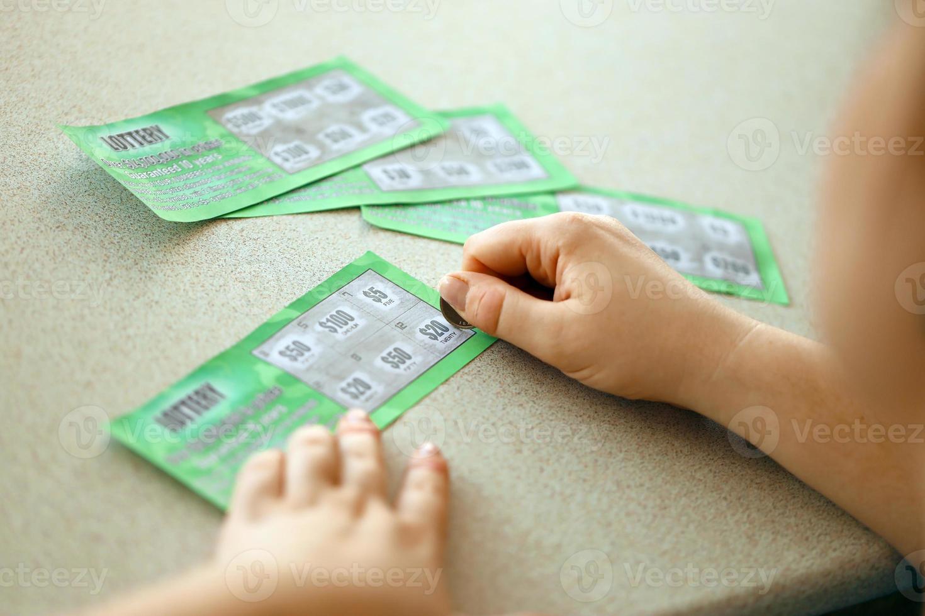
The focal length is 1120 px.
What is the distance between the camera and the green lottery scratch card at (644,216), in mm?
428

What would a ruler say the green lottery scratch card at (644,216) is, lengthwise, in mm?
155

